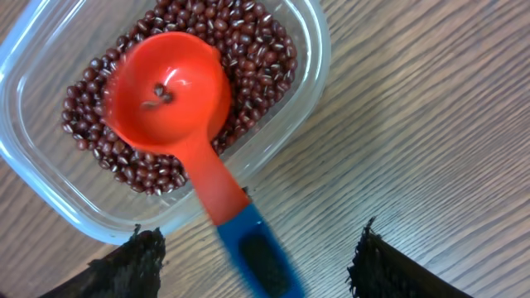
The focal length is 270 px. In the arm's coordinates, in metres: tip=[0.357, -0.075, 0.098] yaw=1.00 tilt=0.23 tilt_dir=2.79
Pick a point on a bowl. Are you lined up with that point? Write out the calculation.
Bowl: at (65, 31)
Spot straight below the gripper: (265, 215)
Gap right in the picture ~ -0.148 m
Gap up in the picture ~ 0.095 m
Picture right, in the arm's axes = (cos(yaw), sin(yaw)) = (cos(1.00), sin(1.00)) = (0.540, 0.841)
Picture up, in the arm's axes = (-sin(yaw), cos(yaw)) = (-0.841, 0.540)
Move = gap right * picture right + gap up * picture up = -0.148 * (0.540, 0.841) + 0.095 * (-0.841, 0.540) = (-0.160, -0.073) m
New position = tip + move = (0.357, -0.075) + (-0.160, -0.073) = (0.197, -0.148) m
Distance to move = sqrt((-0.160)**2 + (-0.073)**2) = 0.176 m
Lined up (within 0.02 m)? 0.176 >= 0.02, so no
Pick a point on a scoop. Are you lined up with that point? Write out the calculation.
Scoop: at (171, 128)
Spot straight below the gripper: (265, 215)
Gap right in the picture ~ -0.057 m
Gap up in the picture ~ 0.033 m
Picture right, in the arm's axes = (cos(yaw), sin(yaw)) = (cos(1.00), sin(1.00)) = (0.540, 0.841)
Picture up, in the arm's axes = (-sin(yaw), cos(yaw)) = (-0.841, 0.540)
Move = gap right * picture right + gap up * picture up = -0.057 * (0.540, 0.841) + 0.033 * (-0.841, 0.540) = (-0.059, -0.030) m
New position = tip + move = (0.357, -0.075) + (-0.059, -0.030) = (0.298, -0.105) m
Distance to move = sqrt((-0.059)**2 + (-0.030)**2) = 0.066 m
Lined up (within 0.02 m)? 0.066 >= 0.02, so no
